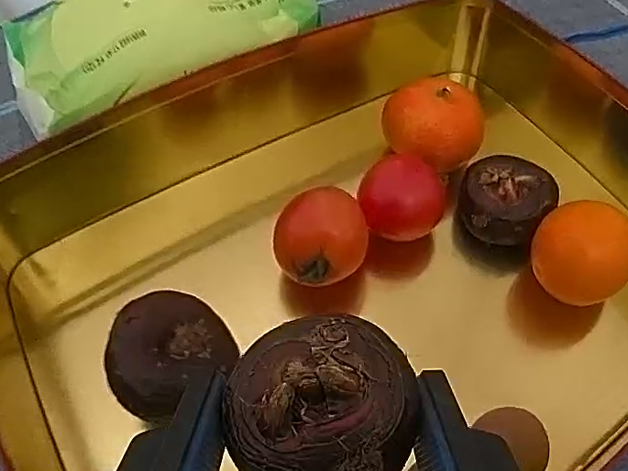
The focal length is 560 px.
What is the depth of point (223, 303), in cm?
19.7
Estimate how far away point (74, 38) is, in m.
0.200
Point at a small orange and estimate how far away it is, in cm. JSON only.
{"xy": [586, 246], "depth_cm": 17.0}
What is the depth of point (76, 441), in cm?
16.5
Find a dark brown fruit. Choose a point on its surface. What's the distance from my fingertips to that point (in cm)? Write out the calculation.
Where the fingertips would meet: at (320, 389), depth ~ 12.9 cm
Dark brown fruit: at (321, 407), depth ~ 10.4 cm
Forward = object depth - fingertip depth = 10.4 - 12.9 = -2.5 cm
Right of the fingertips ~ 0.0 cm
Down from the fingertips ~ -0.3 cm
Distance = sqrt(forward**2 + right**2 + down**2) = sqrt((-2.5)**2 + 0.0**2 + (-0.3)**2) = 2.5 cm
